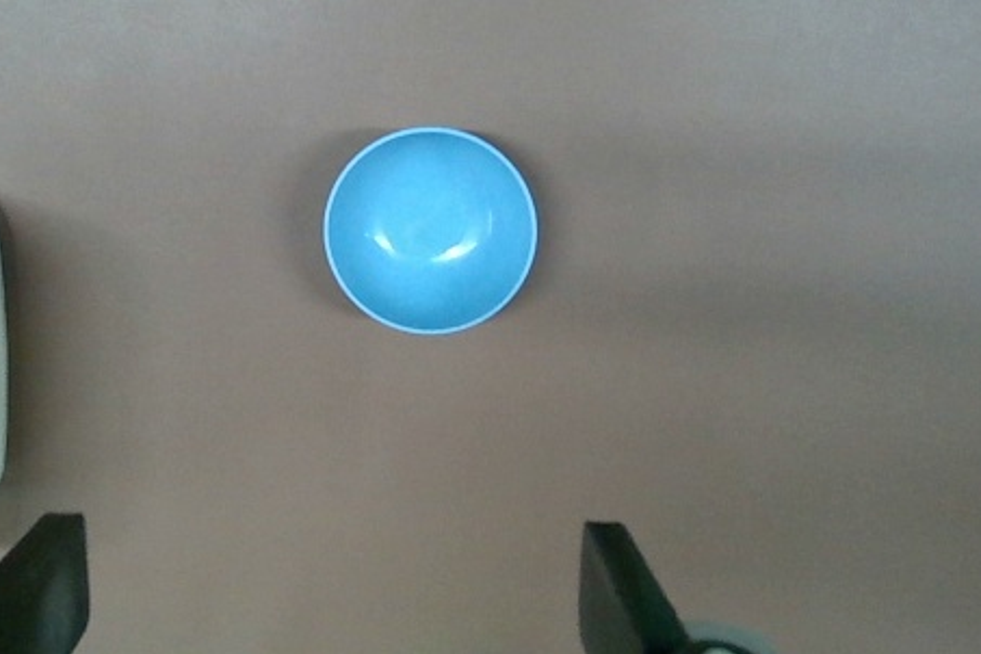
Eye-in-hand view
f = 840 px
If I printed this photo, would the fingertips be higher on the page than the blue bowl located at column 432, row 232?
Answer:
no
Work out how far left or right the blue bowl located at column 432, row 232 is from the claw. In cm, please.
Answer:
right by 4.0 centimetres
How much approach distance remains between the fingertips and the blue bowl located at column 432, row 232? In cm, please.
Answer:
approx. 42.4 centimetres
